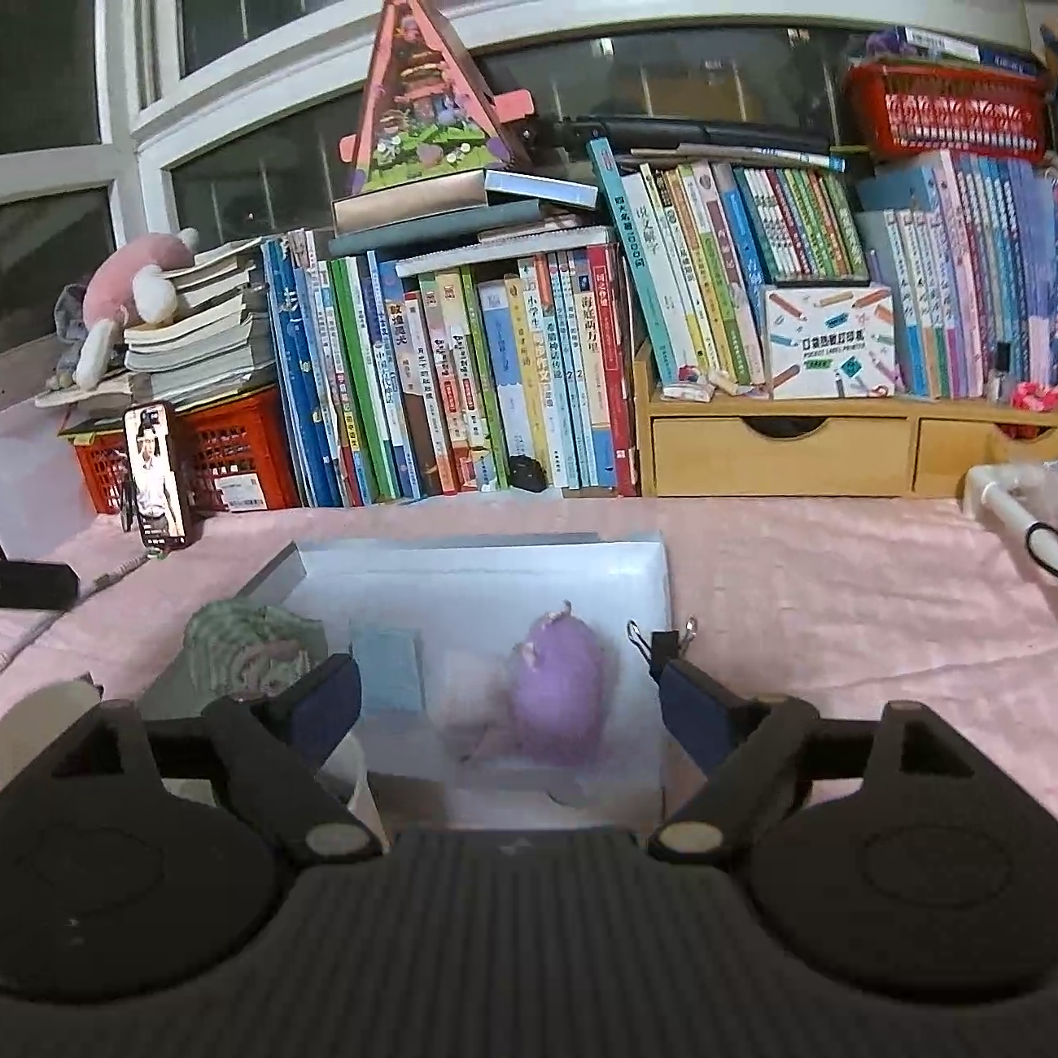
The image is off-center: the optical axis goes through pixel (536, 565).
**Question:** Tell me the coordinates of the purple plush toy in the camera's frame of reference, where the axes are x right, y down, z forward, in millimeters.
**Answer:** (18, 65, 264)

